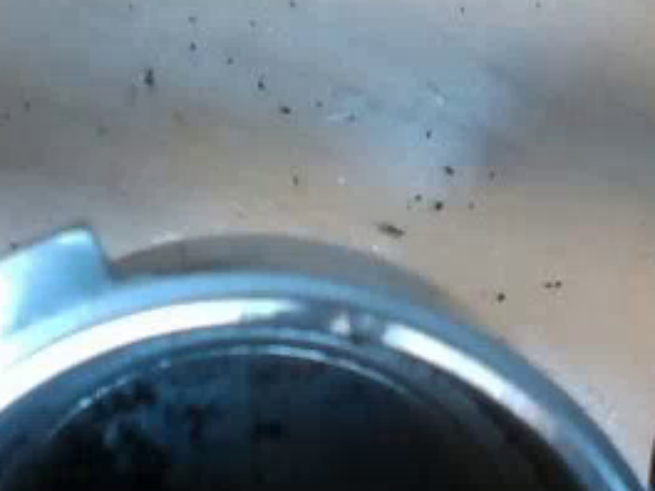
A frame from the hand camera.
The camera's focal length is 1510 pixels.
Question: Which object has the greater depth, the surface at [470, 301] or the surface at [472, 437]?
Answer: surface at [470, 301]

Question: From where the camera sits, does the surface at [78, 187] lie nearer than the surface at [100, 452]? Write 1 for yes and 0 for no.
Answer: 0

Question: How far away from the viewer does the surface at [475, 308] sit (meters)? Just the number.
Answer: 0.267

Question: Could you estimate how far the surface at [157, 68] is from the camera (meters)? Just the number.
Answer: 0.275

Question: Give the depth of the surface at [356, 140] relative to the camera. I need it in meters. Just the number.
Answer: 0.268

